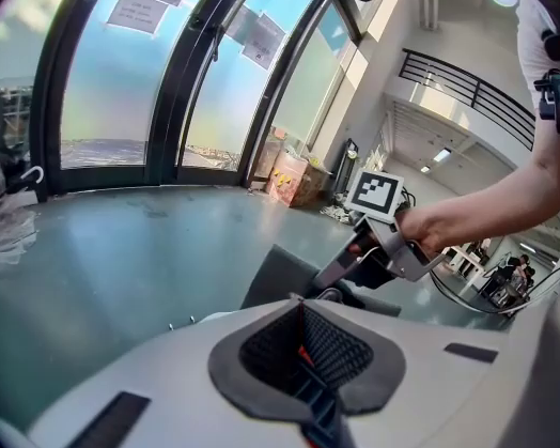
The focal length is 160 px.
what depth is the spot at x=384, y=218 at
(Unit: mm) 167 millimeters
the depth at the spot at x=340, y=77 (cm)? 160.0 centimeters
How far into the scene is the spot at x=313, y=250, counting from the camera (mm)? 1105 millimeters
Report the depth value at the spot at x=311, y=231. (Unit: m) 1.369 meters
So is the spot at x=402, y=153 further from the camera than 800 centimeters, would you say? No
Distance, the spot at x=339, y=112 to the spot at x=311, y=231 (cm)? 164.0 centimeters
